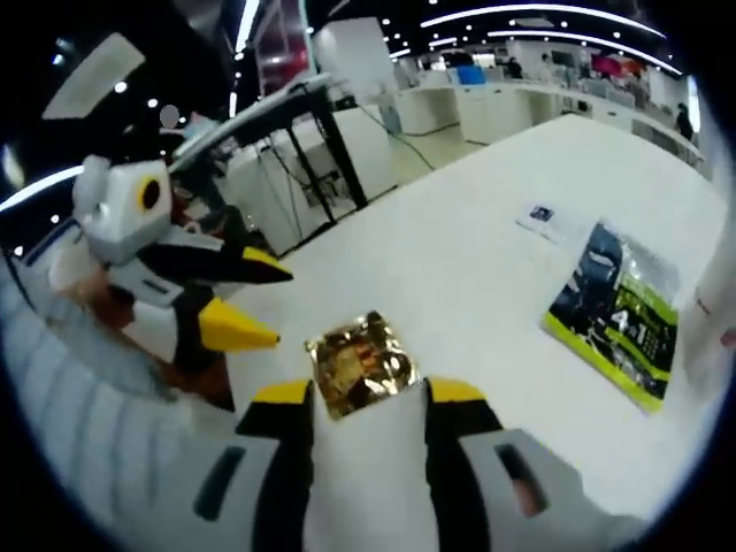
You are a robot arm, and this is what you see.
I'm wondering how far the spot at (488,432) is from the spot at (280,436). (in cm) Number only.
6.9
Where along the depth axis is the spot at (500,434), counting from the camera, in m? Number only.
0.058
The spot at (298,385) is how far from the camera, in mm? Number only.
100
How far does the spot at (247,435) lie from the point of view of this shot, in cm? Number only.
6.0
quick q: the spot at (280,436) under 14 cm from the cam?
Yes.
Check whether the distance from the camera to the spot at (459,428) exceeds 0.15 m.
No.
